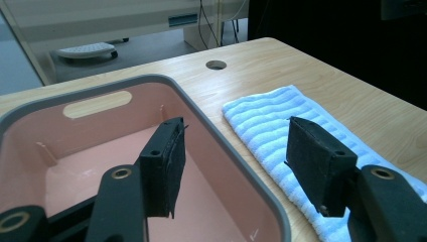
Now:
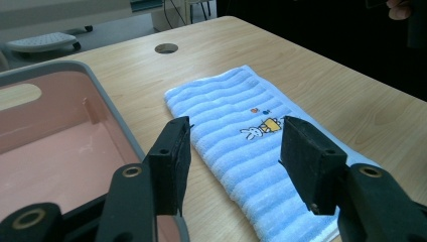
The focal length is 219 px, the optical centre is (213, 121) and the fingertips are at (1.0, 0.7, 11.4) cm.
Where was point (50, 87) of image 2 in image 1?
[139, 94]
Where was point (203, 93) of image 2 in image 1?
[257, 107]
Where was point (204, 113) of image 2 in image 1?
[260, 125]
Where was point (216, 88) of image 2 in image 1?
[266, 104]
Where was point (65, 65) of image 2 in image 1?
[155, 77]
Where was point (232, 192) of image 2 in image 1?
[291, 193]
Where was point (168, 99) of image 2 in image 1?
[226, 110]
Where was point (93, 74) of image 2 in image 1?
[179, 86]
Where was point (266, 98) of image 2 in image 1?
[312, 115]
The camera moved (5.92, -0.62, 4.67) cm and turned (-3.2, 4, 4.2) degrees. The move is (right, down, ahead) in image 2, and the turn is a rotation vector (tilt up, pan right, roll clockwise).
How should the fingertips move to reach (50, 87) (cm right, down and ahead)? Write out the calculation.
Match in image 1: (139, 94)
Lens distortion: small
Without the rotation = (139, 94) rotated by (3.2, -4, -4.2) degrees = (119, 87)
Parallax in x = 119 - 50 = 69 px
Pixels from centre = 119 - 213 = -94 px
Depth = (focal length × move right - pixels from centre × move ahead) / parallax = (219 × 5.92 - (-94) × 4.67) / 69 = (1296.48 - (-438.98)) / 69 = 1735.46 / 69 = 25.2 cm
Right of the camera = (x - centre x) × depth / focal length = (50 - 213) × 25.2 / 219 = -18.8 cm
Down from the camera = (y - centre y) × depth / focal length = (87 - 121) × 25.2 / 219 = -3.9 cm
Offset = (right, down, depth) - fingertips = (-18.8, -3.9, 25.2) - (1.0, 0.7, 11.4) = (-19.8, -4.6, 13.8) cm
Between the fingers? no
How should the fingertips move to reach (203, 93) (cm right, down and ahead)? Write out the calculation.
Match in image 1: (257, 107)
Lens distortion: small
Without the rotation = (257, 107) rotated by (3.2, -4, -4.2) degrees = (240, 92)
Parallax in x = 240 - 203 = 37 px
Pixels from centre = 240 - 213 = 27 px
Depth = (focal length × move right - pixels from centre × move ahead) / parallax = (219 × 5.92 - 27 × 4.67) / 37 = (1296.48 - 126.09) / 37 = 1170.39 / 37 = 31.6 cm
Right of the camera = (x - centre x) × depth / focal length = (203 - 213) × 31.6 / 219 = -1.4 cm
Down from the camera = (y - centre y) × depth / focal length = (93 - 121) × 31.6 / 219 = -4.0 cm
Offset = (right, down, depth) - fingertips = (-1.4, -4.0, 31.6) - (1.0, 0.7, 11.4) = (-2.4, -4.7, 20.2) cm
Between the fingers? no
